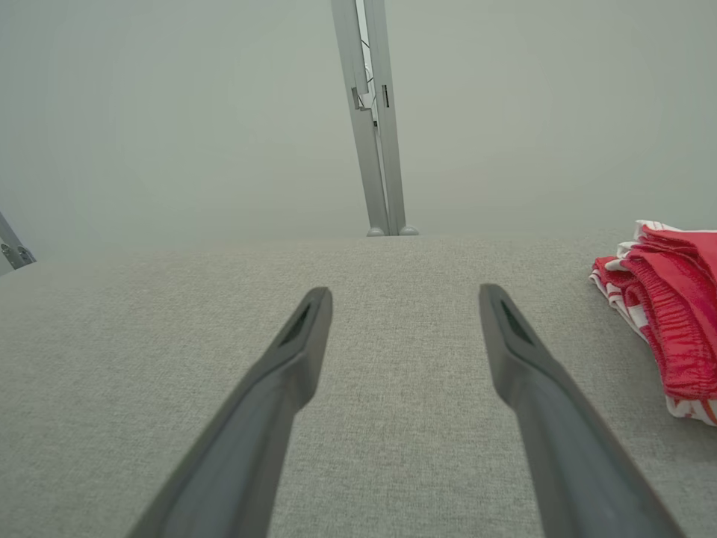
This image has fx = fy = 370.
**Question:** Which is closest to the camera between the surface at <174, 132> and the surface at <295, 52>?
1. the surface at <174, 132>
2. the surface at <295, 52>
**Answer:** 2

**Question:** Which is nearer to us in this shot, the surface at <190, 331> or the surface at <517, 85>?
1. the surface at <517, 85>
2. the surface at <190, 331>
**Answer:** 2

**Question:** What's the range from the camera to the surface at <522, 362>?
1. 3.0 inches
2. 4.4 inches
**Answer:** 1

